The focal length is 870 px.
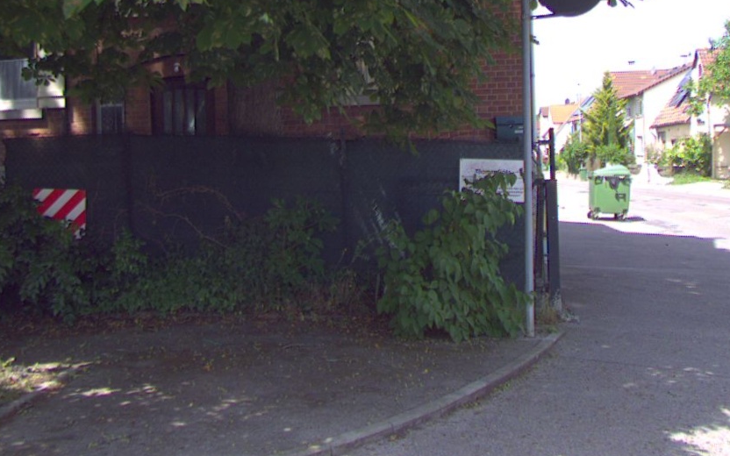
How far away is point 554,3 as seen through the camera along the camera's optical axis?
6.91 metres

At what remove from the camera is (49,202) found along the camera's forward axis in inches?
308

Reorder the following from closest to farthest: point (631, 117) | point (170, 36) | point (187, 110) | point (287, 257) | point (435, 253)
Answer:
point (170, 36)
point (435, 253)
point (287, 257)
point (187, 110)
point (631, 117)

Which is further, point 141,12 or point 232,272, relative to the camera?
point 141,12

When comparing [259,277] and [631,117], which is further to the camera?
[631,117]

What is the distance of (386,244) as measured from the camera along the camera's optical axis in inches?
279

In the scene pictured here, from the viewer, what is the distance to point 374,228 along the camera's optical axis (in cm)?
804

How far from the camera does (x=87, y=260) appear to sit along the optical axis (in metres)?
7.59

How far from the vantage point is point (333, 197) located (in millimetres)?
8048

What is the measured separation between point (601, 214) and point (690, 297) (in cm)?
1553

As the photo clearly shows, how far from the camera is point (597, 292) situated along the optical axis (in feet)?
31.6

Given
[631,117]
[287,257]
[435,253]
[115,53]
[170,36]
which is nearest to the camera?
[170,36]

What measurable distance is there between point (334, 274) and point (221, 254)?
1.05 metres

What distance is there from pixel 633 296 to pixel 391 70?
164 inches

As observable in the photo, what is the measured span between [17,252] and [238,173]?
206 cm

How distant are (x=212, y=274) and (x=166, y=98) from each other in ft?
17.1

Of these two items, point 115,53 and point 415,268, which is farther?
point 115,53

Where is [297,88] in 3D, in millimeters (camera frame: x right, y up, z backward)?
(-471, 925, -5906)

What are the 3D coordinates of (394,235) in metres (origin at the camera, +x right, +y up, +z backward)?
(0.21, -0.05, -6.92)

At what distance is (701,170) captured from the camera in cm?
5354

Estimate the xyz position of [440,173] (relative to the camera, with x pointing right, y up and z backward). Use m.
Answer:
(0.67, 0.49, -8.06)

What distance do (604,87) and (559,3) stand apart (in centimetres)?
6943

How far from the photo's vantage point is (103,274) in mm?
7574
